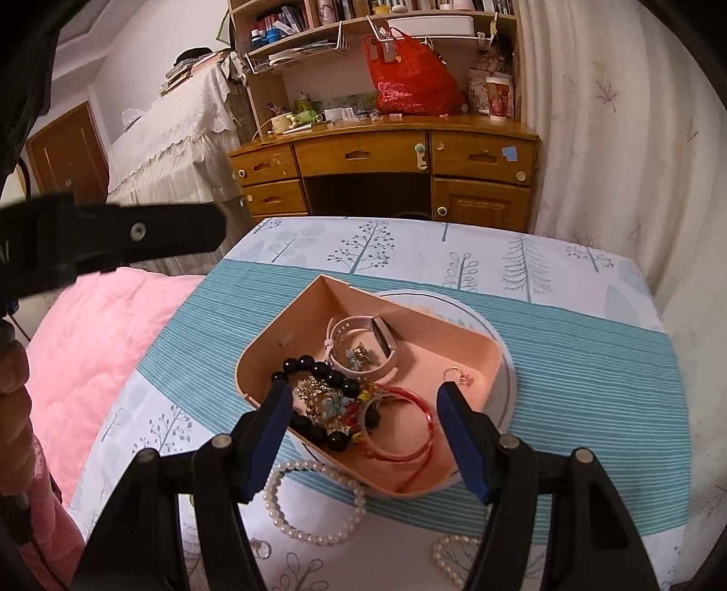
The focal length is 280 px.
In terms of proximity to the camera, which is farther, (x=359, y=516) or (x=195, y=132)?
(x=195, y=132)

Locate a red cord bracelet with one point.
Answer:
(407,428)

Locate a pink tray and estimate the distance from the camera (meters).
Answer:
(325, 284), 0.263 meters

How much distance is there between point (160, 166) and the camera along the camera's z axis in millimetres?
1022

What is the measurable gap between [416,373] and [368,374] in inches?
1.77

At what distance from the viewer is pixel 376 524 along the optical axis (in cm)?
14.9

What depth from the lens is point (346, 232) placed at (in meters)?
0.404

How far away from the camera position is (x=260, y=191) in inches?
41.63

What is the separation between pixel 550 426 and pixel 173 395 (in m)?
0.366

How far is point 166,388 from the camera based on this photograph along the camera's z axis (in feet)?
0.824

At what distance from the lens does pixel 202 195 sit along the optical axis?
1028mm

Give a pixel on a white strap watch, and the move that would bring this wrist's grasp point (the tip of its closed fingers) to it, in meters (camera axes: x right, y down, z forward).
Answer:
(364, 337), offset (-0.001, -0.014, 0.133)

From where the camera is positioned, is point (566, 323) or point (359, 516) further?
point (566, 323)

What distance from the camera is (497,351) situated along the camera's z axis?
0.588 feet

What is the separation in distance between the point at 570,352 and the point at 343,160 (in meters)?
0.911

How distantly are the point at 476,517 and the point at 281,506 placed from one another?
0.140m

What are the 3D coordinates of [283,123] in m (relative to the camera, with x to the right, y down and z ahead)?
(-0.331, -0.777, 0.912)

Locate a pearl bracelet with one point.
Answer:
(314, 500)

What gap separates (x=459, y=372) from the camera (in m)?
0.219

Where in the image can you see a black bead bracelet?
[336, 378]

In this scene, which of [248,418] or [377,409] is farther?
[377,409]

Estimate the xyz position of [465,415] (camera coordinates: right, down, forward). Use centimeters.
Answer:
(3.4, 3.5, 8.6)
